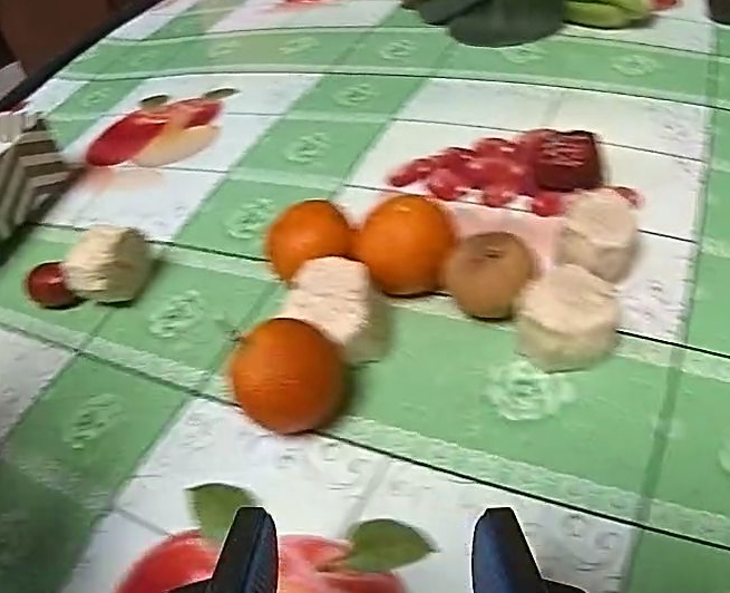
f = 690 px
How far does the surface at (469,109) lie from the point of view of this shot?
Maybe 29.9 centimeters.

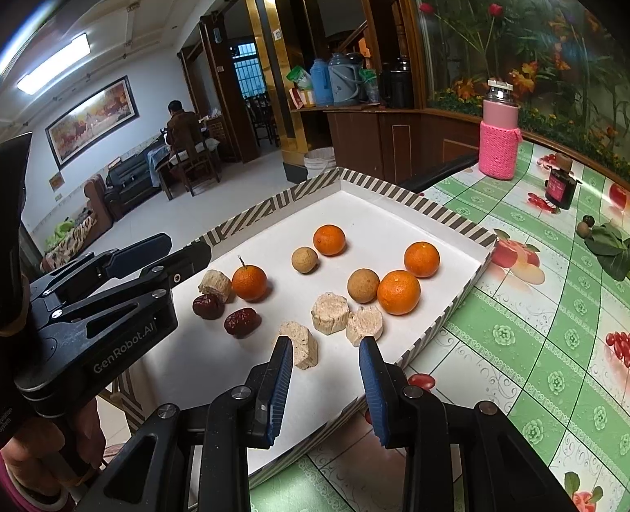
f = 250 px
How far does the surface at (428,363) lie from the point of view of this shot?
Maybe 15.8 centimeters.

